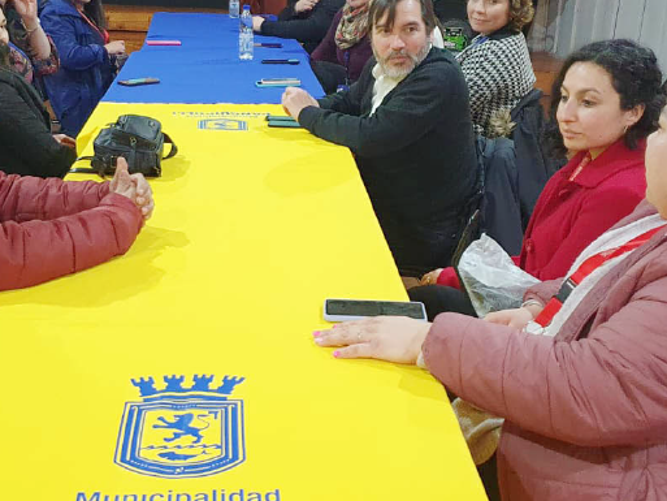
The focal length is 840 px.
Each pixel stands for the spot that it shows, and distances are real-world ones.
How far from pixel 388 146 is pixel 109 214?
1.07m

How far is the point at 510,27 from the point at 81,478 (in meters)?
2.64

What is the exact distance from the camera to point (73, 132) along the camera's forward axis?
4.00 metres

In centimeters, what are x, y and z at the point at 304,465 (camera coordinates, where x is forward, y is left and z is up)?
(101, 3, -25)

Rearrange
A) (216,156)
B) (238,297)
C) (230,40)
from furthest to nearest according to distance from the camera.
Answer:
(230,40), (216,156), (238,297)

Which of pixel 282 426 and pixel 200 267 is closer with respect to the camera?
pixel 282 426

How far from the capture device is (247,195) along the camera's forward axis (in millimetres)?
1973

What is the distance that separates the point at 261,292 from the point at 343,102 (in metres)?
1.69

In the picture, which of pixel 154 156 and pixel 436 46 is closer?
pixel 154 156

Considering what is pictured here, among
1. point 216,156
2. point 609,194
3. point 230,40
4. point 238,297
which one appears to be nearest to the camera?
point 238,297

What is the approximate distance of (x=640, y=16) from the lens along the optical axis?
6464 mm

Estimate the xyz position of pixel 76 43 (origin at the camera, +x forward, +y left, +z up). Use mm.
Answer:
(3951, 1242, 998)

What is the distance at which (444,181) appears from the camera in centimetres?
260

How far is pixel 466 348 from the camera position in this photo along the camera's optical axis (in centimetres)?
116

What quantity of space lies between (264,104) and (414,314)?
1818 millimetres

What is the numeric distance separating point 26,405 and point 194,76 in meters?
2.64

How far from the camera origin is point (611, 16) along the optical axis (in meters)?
6.98

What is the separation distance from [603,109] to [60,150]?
1601mm

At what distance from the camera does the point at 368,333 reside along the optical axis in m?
1.26

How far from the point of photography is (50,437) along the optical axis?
1026 mm

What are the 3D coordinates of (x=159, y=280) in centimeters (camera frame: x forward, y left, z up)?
(149, 31, -5)

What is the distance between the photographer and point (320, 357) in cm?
125

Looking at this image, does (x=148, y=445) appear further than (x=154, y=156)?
No
